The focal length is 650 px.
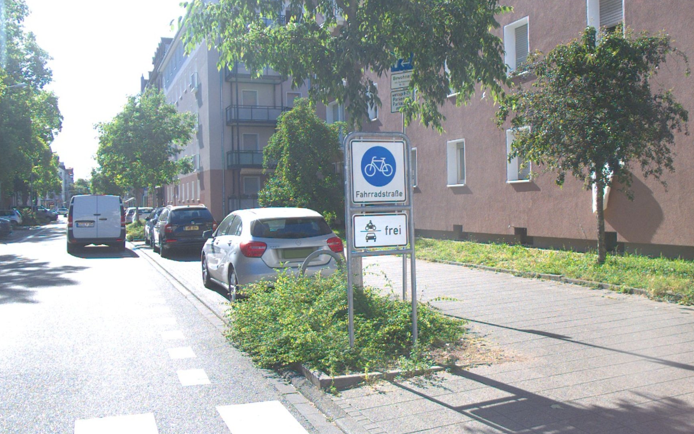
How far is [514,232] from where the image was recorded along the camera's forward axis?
18016 mm

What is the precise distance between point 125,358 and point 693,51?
11.5 m

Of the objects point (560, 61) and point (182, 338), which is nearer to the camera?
point (182, 338)

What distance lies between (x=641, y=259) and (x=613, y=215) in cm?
259

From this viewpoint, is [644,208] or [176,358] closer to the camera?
[176,358]

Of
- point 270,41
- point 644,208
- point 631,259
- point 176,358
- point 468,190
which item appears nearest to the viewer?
point 176,358

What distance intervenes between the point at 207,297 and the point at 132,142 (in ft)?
66.3

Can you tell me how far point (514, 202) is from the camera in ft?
59.0

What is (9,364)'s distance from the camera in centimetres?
640

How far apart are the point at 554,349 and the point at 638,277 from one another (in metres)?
4.31

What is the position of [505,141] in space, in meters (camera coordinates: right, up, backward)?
(4.47, 2.02, -18.21)

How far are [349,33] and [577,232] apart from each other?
34.6ft

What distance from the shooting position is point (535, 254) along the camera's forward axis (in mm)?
14643

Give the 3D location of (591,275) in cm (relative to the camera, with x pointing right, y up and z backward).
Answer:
(409, -93, -1077)

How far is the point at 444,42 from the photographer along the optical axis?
26.0ft

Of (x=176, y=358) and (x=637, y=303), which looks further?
(x=637, y=303)

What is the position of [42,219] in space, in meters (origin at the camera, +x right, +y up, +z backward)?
(-33.36, -0.20, -71.95)

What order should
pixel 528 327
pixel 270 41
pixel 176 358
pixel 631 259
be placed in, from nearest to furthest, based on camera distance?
pixel 176 358
pixel 528 327
pixel 270 41
pixel 631 259

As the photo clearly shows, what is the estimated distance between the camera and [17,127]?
55929 millimetres

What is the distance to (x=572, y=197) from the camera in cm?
1574

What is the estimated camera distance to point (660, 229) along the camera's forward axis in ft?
43.6

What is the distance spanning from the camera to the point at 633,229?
1396 cm

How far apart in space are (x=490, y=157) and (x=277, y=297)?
1245 cm
